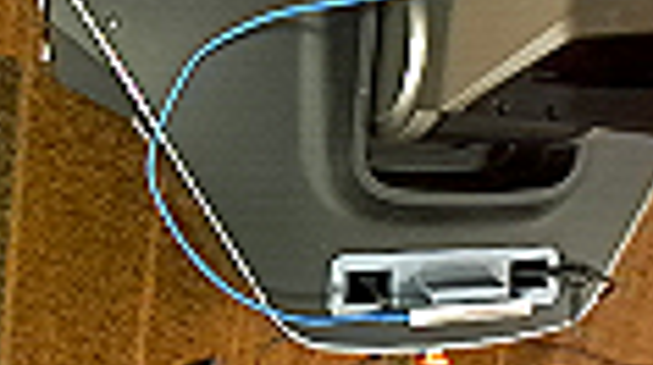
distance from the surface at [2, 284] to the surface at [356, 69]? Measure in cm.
57.0
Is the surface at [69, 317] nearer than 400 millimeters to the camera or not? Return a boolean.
False
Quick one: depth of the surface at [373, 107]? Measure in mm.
368
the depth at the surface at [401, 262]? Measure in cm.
43.7
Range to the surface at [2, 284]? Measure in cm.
63.9
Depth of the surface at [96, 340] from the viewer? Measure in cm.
69.4
